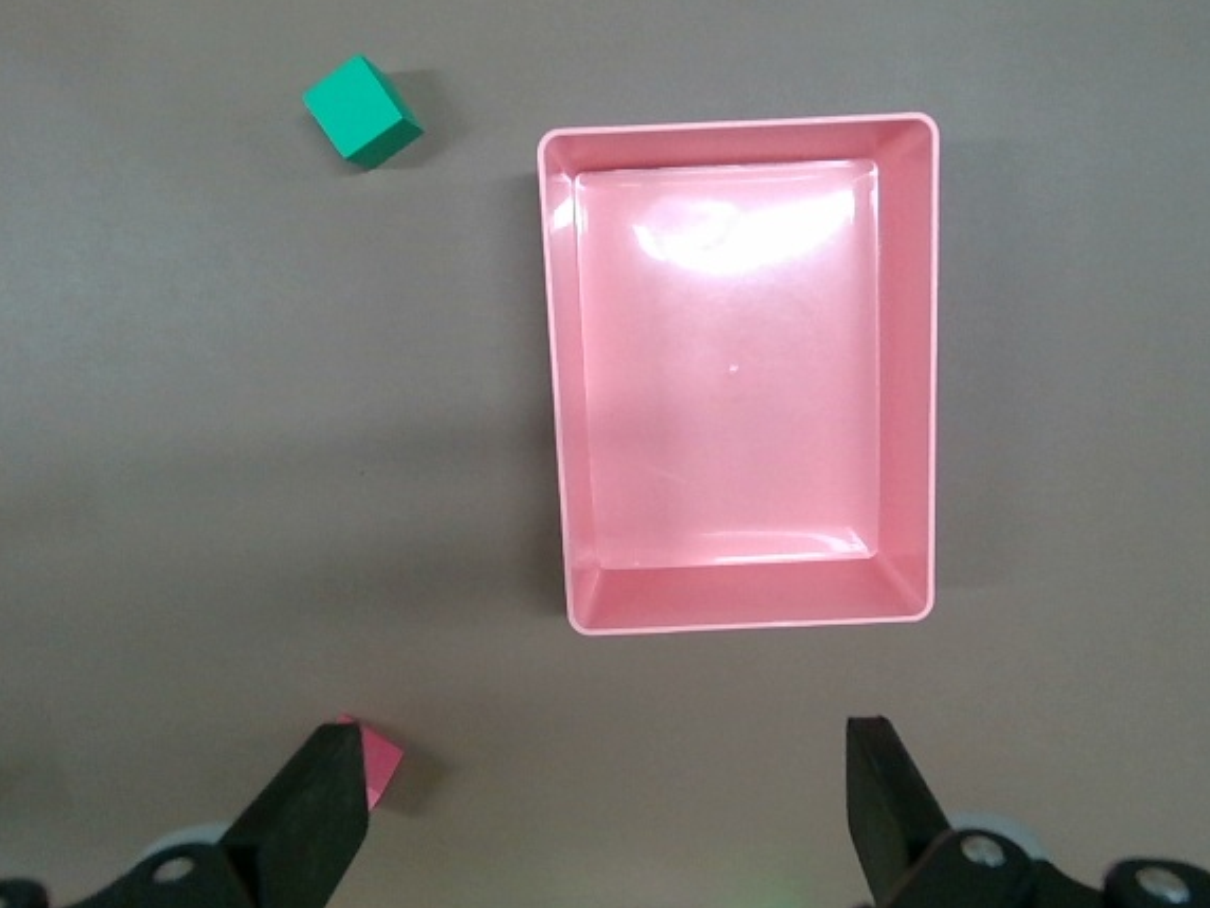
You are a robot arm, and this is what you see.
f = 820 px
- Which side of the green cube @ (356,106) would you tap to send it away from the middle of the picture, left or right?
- Right
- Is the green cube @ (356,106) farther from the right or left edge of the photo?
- Right
